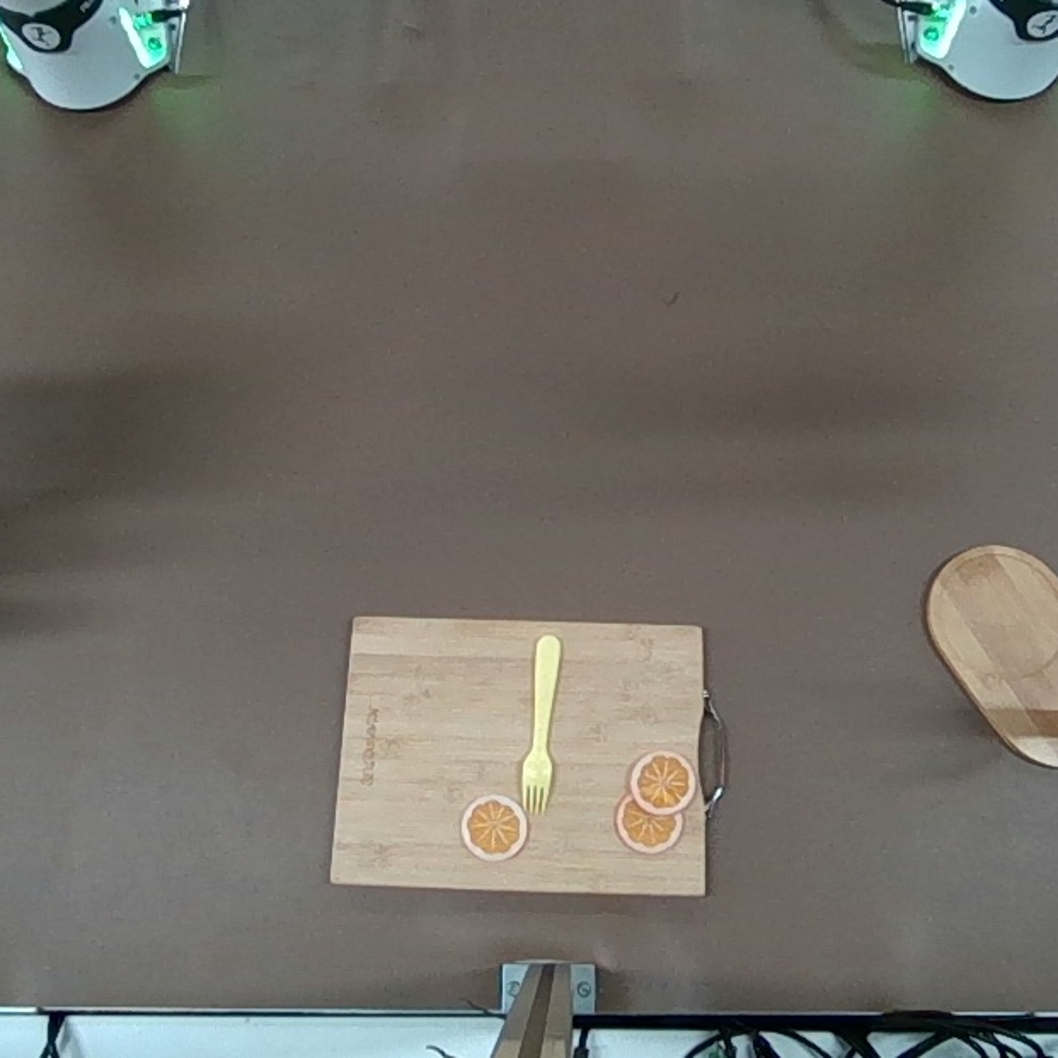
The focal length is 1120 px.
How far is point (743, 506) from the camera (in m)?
1.111
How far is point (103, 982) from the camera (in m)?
0.973
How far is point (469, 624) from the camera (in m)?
1.060
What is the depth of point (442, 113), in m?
1.276
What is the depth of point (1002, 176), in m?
1.240
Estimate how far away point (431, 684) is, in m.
1.041
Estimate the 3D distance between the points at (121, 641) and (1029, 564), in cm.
87.3
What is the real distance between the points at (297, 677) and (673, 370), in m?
0.484
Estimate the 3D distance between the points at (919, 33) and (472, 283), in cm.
59.6
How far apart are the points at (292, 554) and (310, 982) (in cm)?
38.3
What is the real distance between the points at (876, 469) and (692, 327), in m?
0.237
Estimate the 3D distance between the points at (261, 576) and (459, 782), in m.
0.279
